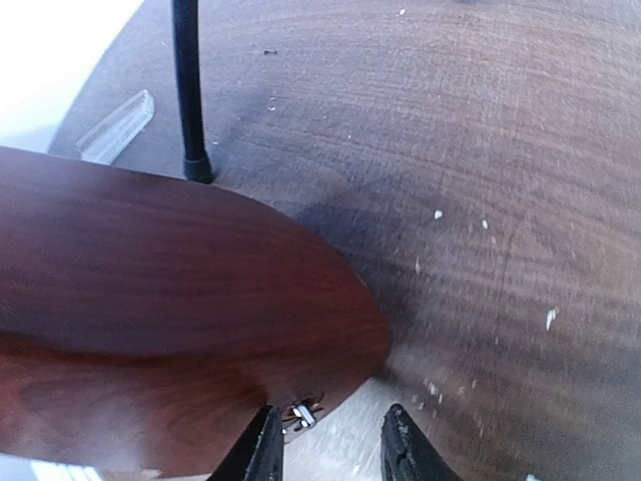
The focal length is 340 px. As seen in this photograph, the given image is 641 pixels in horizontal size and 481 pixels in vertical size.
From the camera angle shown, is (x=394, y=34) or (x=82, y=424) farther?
(x=394, y=34)

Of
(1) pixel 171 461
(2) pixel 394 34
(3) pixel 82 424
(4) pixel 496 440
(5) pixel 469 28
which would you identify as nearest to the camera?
(3) pixel 82 424

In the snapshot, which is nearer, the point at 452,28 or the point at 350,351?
the point at 350,351

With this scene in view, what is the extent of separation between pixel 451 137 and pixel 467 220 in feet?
0.14

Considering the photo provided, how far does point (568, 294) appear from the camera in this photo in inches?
4.40

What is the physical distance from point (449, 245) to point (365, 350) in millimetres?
59

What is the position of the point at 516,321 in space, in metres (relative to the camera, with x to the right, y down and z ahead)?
(0.076, 0.033, 0.119)

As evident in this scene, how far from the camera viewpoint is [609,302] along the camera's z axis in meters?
0.10

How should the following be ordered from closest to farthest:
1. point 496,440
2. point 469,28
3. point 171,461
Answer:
point 171,461 < point 496,440 < point 469,28

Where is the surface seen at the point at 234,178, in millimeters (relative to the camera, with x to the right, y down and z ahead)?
(-57, -37, 205)

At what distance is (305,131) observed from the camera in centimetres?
19.2

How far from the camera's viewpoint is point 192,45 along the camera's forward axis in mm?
134

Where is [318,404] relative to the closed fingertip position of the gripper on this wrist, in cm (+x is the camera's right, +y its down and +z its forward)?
(-0.4, 0.5, 2.0)

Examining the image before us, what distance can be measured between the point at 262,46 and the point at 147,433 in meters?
0.27

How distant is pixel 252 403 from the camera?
3.35 inches

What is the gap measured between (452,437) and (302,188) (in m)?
0.14

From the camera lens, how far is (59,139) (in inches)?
17.14

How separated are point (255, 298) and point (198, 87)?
12.9 cm

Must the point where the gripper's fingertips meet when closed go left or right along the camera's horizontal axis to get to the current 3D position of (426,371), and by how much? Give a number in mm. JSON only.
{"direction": "right", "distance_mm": 40}

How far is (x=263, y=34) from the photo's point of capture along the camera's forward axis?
0.25m

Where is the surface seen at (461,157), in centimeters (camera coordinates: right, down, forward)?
(6.4, -3.8, 14.9)

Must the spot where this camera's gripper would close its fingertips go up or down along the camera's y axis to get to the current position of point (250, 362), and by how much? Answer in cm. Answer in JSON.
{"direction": "up", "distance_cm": 2.6}

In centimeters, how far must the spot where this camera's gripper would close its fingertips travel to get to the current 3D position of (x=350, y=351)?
2.4

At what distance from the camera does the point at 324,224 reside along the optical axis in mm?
169

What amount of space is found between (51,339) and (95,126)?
1.425 ft

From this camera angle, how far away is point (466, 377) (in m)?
0.12
